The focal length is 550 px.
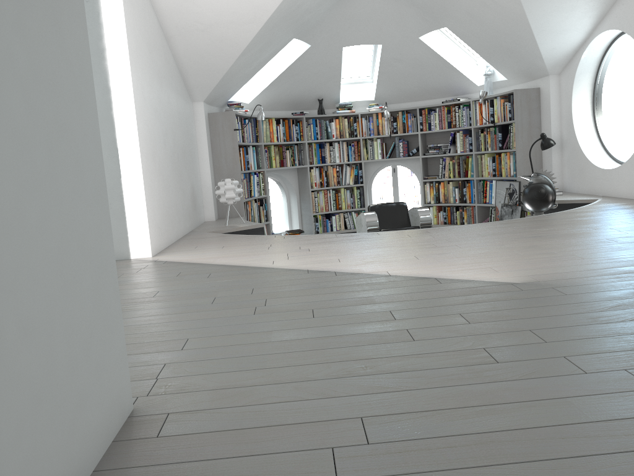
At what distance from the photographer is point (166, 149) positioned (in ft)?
16.7

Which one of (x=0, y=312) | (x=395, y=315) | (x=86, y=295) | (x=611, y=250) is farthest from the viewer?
(x=611, y=250)

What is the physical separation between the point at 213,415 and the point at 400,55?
7381mm

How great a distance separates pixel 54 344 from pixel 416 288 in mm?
1844

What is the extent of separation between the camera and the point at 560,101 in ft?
22.7

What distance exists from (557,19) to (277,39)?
309 centimetres

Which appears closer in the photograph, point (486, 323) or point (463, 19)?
point (486, 323)

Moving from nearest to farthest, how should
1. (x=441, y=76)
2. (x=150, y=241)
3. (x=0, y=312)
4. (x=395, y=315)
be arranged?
1. (x=0, y=312)
2. (x=395, y=315)
3. (x=150, y=241)
4. (x=441, y=76)

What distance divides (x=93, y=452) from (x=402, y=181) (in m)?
33.1

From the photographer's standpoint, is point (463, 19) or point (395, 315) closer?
point (395, 315)

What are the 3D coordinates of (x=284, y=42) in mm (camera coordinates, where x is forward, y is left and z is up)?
(6904, 409, 2250)

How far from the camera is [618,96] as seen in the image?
2895cm

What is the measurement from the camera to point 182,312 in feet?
8.36

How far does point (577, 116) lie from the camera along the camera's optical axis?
21.9 ft

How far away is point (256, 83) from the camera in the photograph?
7.97 metres

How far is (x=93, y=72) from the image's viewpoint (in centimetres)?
413

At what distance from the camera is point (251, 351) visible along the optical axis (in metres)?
1.93

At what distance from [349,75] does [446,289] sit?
20.0 m

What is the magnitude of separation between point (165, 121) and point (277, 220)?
24741mm

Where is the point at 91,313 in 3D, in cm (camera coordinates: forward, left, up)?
(129, 53, -22)

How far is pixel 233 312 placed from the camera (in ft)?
8.12

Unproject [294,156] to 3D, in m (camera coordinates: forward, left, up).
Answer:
(8.59, 0.35, 1.02)

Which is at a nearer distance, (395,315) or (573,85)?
(395,315)
